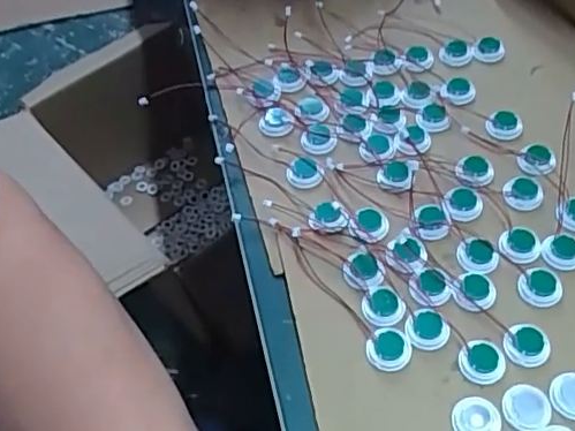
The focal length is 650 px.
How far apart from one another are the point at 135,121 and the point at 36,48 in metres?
0.532

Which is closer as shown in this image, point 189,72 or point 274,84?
point 274,84

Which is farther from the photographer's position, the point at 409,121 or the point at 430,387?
the point at 409,121

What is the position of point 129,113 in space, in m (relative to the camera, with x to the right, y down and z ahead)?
(-0.309, -0.200, 1.300)

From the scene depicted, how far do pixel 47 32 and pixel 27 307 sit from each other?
1545 millimetres

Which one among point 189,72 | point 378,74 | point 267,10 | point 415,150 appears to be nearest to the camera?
point 415,150

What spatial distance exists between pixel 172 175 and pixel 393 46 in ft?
3.107

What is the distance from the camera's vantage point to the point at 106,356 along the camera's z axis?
301 millimetres

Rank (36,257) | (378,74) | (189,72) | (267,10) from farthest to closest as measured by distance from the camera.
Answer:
1. (189,72)
2. (267,10)
3. (378,74)
4. (36,257)

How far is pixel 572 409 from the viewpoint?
0.308 meters

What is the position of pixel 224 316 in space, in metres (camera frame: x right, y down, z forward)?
(-0.092, 0.146, 0.955)

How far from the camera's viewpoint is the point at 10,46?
5.524ft

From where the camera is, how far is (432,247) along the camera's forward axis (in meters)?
0.368

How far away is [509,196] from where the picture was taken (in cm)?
37.8

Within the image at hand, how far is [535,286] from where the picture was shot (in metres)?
0.345

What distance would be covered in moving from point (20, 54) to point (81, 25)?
0.549ft

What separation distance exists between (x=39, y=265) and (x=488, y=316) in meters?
0.226

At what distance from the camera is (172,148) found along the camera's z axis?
4.632ft

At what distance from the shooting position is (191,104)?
129.8cm

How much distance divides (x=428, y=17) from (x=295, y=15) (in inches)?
3.86

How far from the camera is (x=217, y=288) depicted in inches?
36.43

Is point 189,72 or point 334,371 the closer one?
point 334,371

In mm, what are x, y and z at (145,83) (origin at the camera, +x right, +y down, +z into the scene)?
(-267, -250, 1253)
